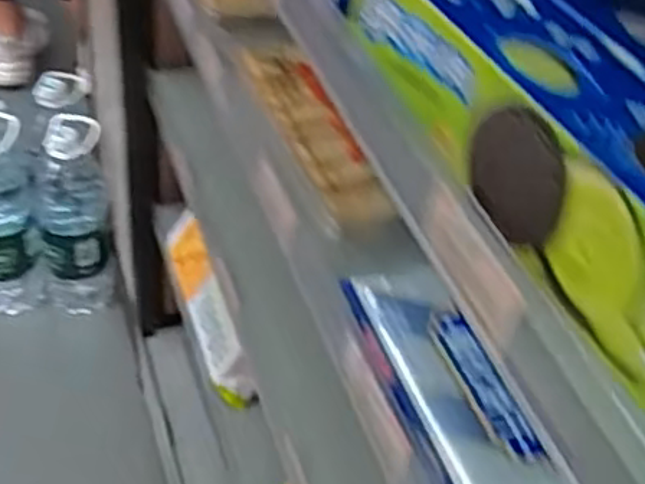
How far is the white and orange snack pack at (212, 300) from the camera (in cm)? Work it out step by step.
Edge pixels: (174, 222), (241, 408)
Physical size ≈ 19.7 cm
Size in the image = √((241 - 174)² + (408 - 222)²) = 198 px
Focal length ≈ 860 px
Distance = focal length × physical size / size in the image = 860 × 19.7 / 198 = 85.6 cm
